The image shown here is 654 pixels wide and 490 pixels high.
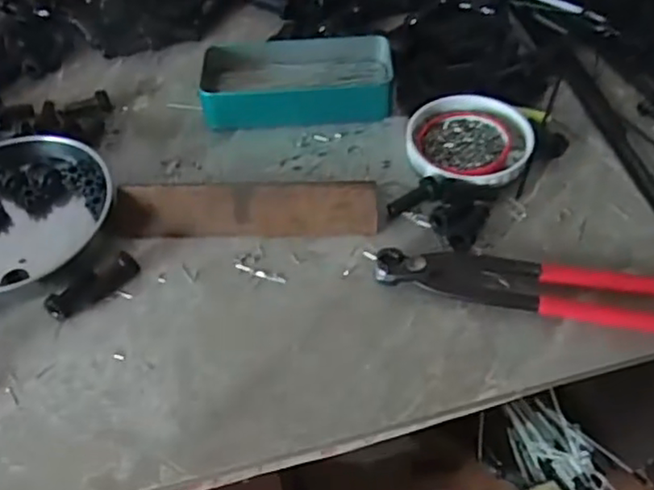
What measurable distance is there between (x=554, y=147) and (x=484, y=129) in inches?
2.06

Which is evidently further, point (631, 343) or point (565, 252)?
point (565, 252)

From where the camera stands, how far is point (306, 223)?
0.44 m

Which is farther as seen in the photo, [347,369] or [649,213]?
[649,213]

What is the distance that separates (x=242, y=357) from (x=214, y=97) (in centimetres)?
22.7

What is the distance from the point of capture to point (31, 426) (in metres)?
0.36

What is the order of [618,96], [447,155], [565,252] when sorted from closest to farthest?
[565,252] → [447,155] → [618,96]

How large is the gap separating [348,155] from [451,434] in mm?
755

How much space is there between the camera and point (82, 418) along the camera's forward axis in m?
0.37

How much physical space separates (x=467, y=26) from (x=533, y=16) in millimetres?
73

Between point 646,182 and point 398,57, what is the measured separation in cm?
22.0

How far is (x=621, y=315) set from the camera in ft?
1.31

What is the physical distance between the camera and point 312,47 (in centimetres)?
54.9

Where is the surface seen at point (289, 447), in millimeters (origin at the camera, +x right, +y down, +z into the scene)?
(-21, 113, 355)

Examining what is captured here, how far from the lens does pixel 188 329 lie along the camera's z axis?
0.40 metres

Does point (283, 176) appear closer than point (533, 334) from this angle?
No

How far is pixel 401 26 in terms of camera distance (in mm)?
590

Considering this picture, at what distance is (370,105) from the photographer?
52.2 centimetres

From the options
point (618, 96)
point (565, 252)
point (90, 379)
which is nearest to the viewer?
point (90, 379)

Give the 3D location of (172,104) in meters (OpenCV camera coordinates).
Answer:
(-0.135, -0.123, 0.550)

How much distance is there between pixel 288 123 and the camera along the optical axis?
526 millimetres

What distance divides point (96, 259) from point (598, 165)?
1.211 ft

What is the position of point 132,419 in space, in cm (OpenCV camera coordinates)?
(-11.4, 10.2, 36.5)
